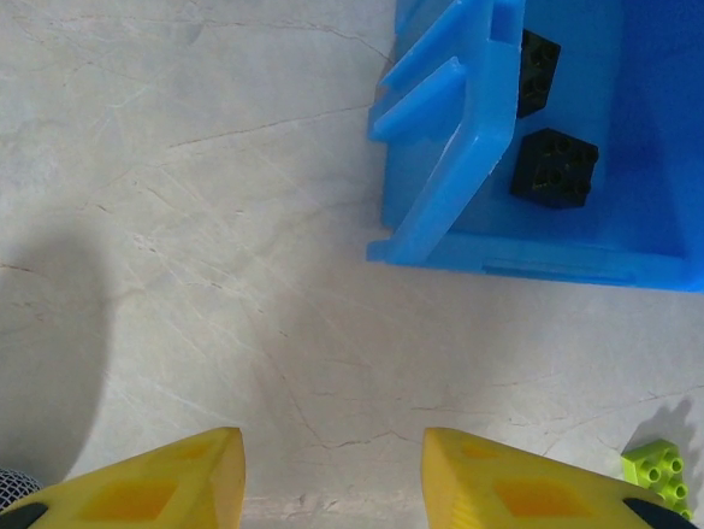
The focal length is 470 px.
After a horizontal flip of this photo, the lime green lego at pixel 652,466 would be on which side of the gripper: right or left? left
If a tool sits on the left side of the lime green lego at pixel 652,466 in the camera's view and pushes it sideways, will the lime green lego at pixel 652,466 move away from the gripper? yes
